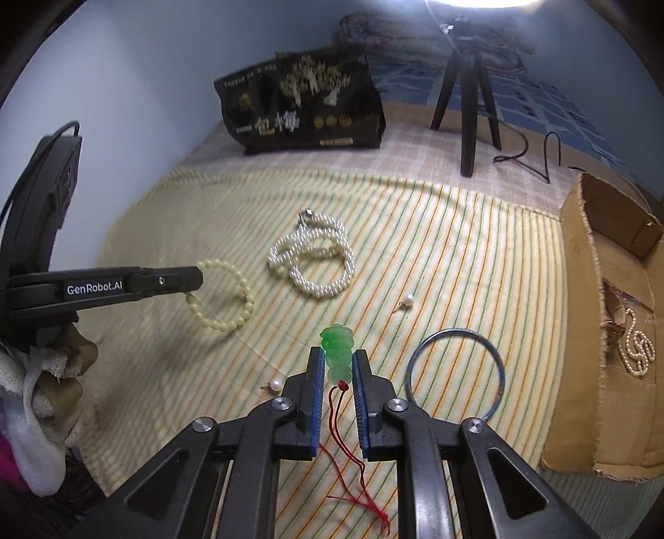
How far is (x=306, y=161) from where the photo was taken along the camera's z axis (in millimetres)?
313

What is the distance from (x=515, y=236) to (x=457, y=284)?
8.7cm

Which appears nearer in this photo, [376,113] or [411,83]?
[376,113]

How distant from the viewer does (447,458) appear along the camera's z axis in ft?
0.21

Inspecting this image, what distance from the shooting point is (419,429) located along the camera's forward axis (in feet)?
0.21

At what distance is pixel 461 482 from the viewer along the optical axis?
5.1 cm

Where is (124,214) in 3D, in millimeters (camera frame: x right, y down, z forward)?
(-417, -148, 364)

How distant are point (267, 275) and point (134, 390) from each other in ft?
0.63

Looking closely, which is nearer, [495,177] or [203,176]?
[495,177]

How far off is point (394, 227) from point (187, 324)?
213 millimetres

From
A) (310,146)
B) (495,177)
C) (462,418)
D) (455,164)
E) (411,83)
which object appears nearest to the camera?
(462,418)

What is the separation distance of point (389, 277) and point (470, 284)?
0.214ft

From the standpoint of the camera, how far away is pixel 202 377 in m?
0.18

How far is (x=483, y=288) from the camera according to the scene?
0.574 feet

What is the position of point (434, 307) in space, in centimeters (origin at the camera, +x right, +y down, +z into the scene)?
(7.3, 1.4, 17.7)

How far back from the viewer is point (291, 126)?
0.31 m

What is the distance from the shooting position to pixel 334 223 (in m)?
0.23

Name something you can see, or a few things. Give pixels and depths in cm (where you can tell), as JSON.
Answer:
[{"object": "green jade pendant", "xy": [338, 353], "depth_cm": 13.6}, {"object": "red cord", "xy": [361, 465]}, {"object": "black tripod", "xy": [466, 95], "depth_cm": 20.0}, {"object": "open cardboard box", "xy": [581, 290]}, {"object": "fine pearl chain", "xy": [637, 344]}, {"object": "coiled pearl necklace", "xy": [315, 257]}]
